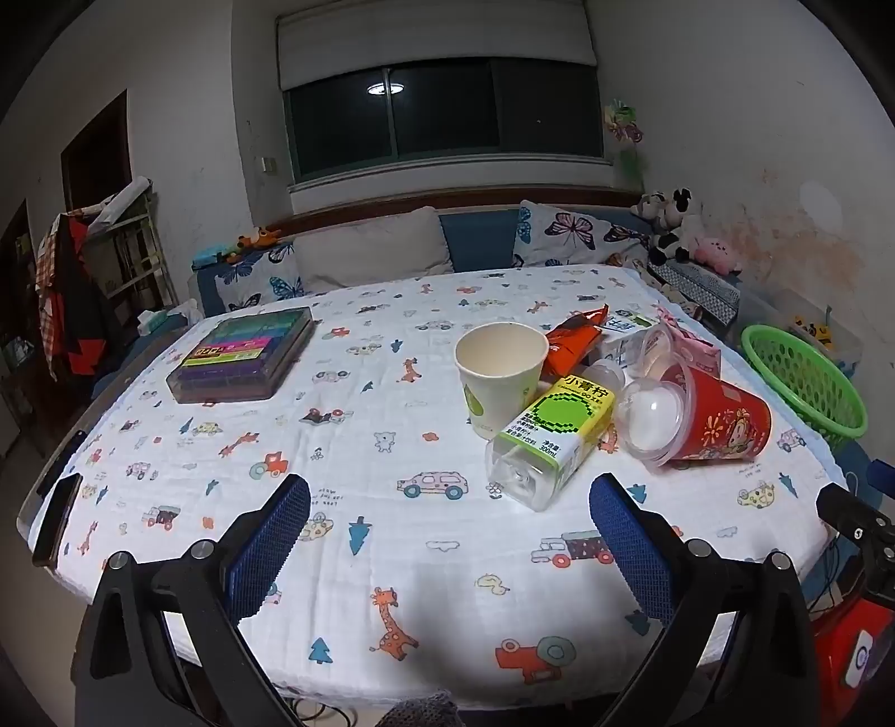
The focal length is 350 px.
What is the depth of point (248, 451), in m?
0.310
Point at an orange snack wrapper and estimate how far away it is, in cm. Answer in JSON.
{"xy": [570, 341], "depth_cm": 30.4}
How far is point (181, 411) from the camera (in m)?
0.380
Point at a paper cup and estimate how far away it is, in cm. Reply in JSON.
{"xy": [498, 359], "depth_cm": 29.6}
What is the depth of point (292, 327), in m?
0.473
